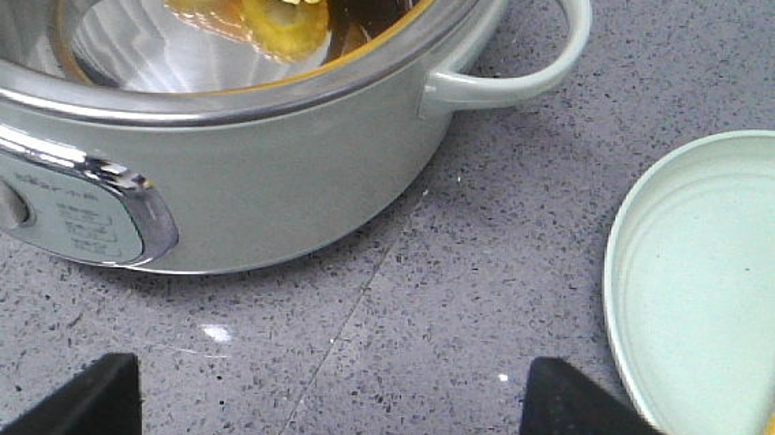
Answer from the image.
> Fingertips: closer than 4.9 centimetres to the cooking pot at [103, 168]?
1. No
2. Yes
1
